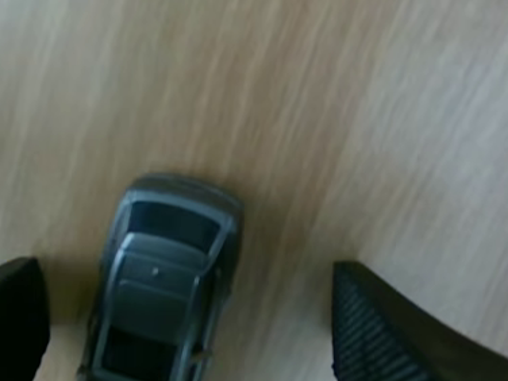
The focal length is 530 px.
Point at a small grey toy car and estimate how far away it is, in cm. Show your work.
Position in the image: (157, 333)
Edge pixels: (93, 304), (211, 334)
Size in pixels = sqrt((211 - 93)**2 + (334 - 304)**2) = 122 px
Real size ~ 2.4 cm
Distance = focal length * real size / size in pixels = 530 * 2.4 / 122 = 10.4 cm
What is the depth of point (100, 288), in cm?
10.1
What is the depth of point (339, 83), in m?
0.105
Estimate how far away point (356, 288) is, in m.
0.096
